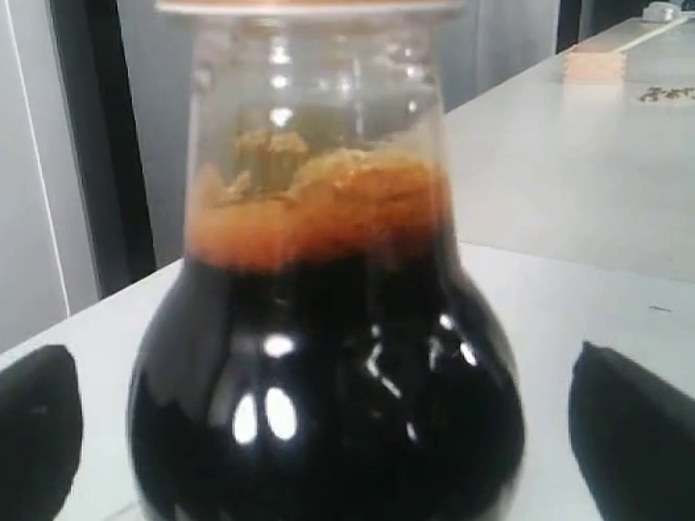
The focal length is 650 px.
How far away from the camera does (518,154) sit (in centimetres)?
81.9

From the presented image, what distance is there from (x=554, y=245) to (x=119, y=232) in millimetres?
679

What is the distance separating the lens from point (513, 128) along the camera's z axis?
0.955 metres

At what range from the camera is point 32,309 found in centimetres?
91.3

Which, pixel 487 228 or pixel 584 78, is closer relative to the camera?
pixel 487 228

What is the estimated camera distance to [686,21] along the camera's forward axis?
2318 millimetres

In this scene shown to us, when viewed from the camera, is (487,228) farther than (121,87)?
No

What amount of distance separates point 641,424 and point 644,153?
2.577ft

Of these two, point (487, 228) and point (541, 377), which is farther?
point (487, 228)

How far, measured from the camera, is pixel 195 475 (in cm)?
9.7

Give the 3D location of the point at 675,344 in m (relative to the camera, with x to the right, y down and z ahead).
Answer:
(0.201, 0.051, 0.415)

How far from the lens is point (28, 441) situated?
10.0 centimetres

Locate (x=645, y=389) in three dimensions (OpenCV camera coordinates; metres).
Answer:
(0.044, 0.019, 0.101)

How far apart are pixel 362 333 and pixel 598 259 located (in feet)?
1.571

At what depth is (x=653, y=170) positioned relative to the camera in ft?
2.413

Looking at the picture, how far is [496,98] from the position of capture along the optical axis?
3.874ft

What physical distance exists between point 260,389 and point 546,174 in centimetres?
69.7

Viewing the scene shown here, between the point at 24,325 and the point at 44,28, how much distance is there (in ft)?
1.336

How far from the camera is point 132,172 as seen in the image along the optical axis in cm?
95.1

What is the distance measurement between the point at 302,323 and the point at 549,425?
29.1 cm

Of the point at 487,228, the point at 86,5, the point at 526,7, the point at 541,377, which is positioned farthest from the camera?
the point at 526,7

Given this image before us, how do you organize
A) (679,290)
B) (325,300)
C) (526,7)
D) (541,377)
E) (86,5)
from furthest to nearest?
(526,7) → (86,5) → (679,290) → (541,377) → (325,300)

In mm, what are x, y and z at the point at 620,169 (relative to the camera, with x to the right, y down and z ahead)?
(307, -103, 745)
